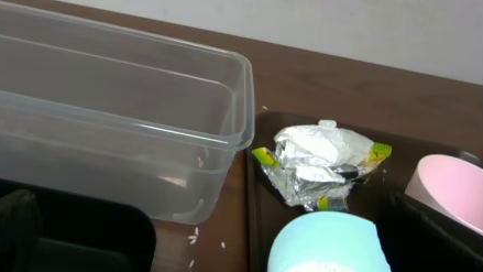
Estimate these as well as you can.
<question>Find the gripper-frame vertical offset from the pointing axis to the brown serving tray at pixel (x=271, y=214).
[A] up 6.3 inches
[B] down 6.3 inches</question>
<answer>[B]</answer>
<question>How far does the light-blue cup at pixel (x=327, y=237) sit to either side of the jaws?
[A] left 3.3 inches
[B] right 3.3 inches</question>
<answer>[B]</answer>
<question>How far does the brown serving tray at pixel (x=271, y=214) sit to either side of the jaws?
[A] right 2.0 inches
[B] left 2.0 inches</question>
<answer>[A]</answer>
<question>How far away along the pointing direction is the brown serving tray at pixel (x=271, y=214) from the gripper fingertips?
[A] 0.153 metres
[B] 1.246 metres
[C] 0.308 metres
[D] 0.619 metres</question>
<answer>[A]</answer>
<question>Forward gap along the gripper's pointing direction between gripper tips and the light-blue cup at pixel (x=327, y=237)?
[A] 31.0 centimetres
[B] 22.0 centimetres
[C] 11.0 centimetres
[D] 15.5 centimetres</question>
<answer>[C]</answer>
